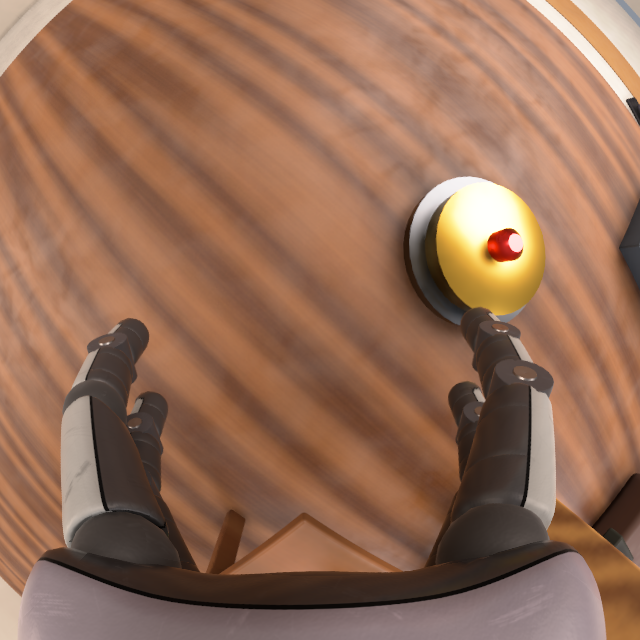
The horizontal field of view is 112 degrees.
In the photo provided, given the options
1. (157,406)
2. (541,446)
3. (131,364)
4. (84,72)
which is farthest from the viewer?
(84,72)

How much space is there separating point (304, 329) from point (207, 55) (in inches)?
9.61

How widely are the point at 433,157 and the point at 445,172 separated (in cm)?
1.4

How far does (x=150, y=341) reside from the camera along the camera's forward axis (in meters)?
0.215

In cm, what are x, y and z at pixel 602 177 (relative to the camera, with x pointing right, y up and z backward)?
(28.6, 14.4, -21.9)

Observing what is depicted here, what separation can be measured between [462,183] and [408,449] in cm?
19.9

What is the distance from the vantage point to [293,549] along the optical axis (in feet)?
0.418

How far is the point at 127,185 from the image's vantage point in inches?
8.08

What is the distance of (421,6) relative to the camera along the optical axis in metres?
0.201

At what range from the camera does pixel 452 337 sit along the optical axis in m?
0.223

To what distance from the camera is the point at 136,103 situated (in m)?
0.200

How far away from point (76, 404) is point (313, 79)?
25.7 centimetres

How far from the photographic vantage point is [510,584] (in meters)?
0.023

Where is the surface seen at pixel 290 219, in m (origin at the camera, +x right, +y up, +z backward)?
(-0.020, 0.068, -0.213)

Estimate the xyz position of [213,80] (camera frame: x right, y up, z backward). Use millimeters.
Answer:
(-85, 191, -201)

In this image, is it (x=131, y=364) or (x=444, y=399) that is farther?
(x=444, y=399)

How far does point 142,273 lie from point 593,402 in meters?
0.415

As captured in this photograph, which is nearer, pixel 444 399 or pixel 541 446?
pixel 541 446

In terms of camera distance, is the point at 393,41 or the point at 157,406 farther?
the point at 393,41

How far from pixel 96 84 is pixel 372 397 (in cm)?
36.7

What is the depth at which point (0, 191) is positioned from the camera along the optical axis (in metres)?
0.197

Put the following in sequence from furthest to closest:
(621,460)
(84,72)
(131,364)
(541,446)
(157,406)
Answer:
(621,460) > (84,72) > (157,406) > (131,364) > (541,446)

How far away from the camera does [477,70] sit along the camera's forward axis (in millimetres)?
208
